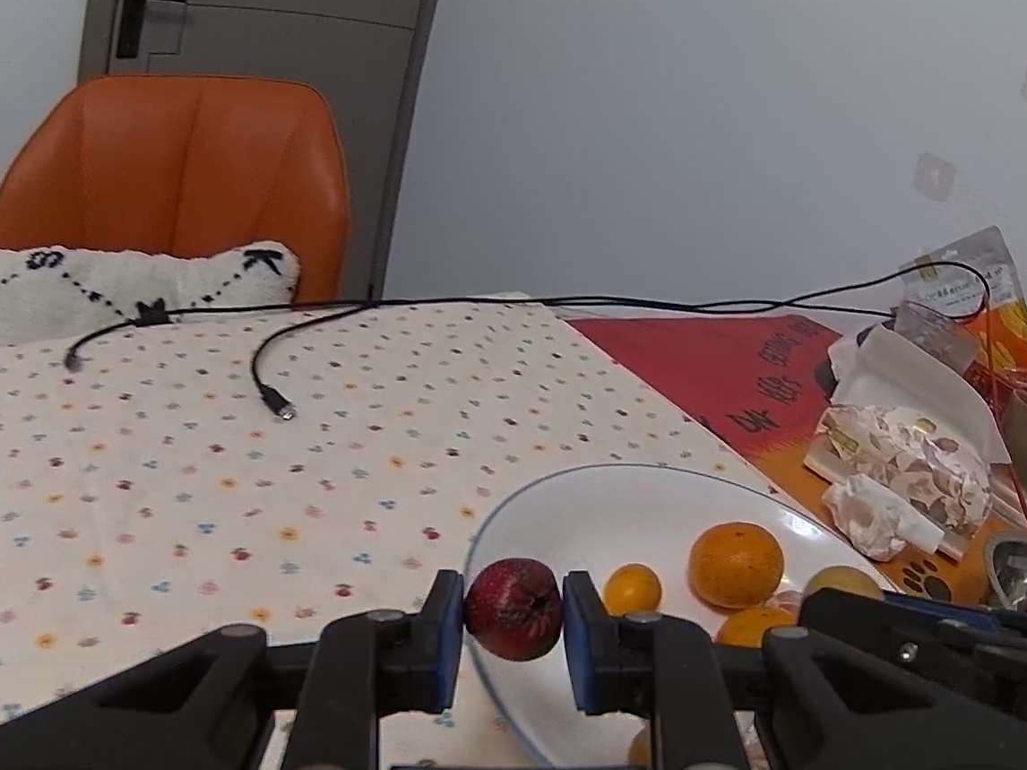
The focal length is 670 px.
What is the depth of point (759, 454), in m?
0.46
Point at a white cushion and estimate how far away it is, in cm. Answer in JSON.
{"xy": [112, 293], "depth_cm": 64.4}
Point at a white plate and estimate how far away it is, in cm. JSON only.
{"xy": [578, 495], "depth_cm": 29.7}
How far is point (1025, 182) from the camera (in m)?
0.59
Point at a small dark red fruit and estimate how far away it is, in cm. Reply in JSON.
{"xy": [515, 607], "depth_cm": 13.6}
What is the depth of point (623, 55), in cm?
106.6
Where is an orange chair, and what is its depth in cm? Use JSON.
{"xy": [175, 190], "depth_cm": 74.0}
